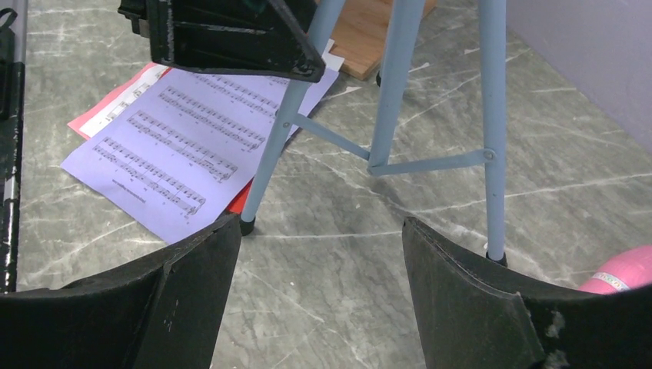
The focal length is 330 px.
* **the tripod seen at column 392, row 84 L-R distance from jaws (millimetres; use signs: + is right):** 49
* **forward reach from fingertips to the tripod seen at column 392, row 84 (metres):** 0.130
